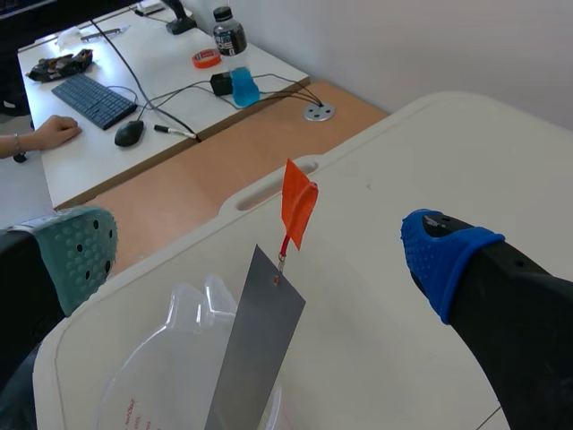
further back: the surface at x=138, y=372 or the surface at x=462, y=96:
The surface at x=462, y=96
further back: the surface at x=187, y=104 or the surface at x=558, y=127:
The surface at x=187, y=104
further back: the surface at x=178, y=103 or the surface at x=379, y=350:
The surface at x=178, y=103
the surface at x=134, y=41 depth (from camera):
130.9 centimetres
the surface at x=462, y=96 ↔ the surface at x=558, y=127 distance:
10.8 centimetres
